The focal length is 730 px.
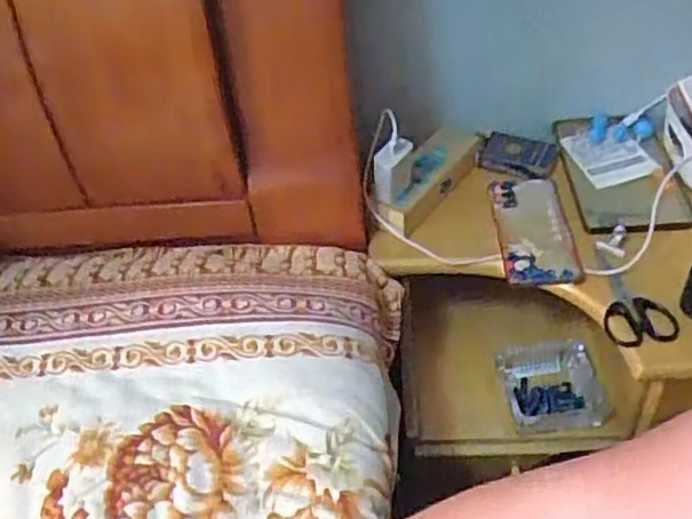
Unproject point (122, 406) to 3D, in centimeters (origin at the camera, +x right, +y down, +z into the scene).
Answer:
(-20.0, 13.2, 64.6)

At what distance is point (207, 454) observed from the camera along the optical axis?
0.608 metres

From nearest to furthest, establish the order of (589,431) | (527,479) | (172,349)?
1. (527,479)
2. (172,349)
3. (589,431)

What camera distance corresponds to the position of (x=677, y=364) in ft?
2.227

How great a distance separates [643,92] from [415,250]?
0.370m

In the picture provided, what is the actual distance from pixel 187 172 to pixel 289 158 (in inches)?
4.19

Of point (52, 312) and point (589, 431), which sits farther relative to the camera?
point (589, 431)

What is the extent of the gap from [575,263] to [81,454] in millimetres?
510

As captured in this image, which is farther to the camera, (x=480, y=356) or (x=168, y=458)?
(x=480, y=356)

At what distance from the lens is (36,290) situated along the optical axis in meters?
0.750

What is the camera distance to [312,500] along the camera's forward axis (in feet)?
1.903

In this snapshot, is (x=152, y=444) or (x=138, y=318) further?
(x=138, y=318)

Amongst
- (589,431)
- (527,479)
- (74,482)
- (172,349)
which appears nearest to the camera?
(527,479)

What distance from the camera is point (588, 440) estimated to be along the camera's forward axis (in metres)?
0.810

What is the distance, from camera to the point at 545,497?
34.9cm

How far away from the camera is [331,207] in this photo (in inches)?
31.49

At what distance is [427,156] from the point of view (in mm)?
851

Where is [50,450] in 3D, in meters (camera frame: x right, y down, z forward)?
(-0.256, 0.166, 0.621)

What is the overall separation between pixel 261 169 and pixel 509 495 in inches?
18.43

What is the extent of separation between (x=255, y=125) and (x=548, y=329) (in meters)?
0.421

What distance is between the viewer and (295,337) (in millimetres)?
672

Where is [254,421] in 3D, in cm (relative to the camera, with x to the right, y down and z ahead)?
(-8.0, 14.1, 63.0)

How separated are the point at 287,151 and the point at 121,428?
31.0cm
